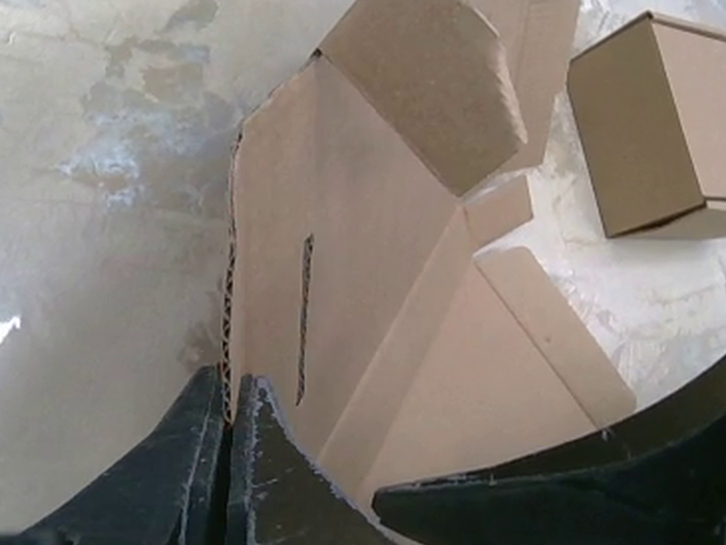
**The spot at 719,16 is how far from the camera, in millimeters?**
624 mm.

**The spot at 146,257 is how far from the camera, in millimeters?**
291 mm.

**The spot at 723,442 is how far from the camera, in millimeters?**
167 mm.

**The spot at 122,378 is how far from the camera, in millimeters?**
273 mm.

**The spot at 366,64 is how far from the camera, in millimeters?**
141 mm.

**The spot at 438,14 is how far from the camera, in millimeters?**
133 mm.

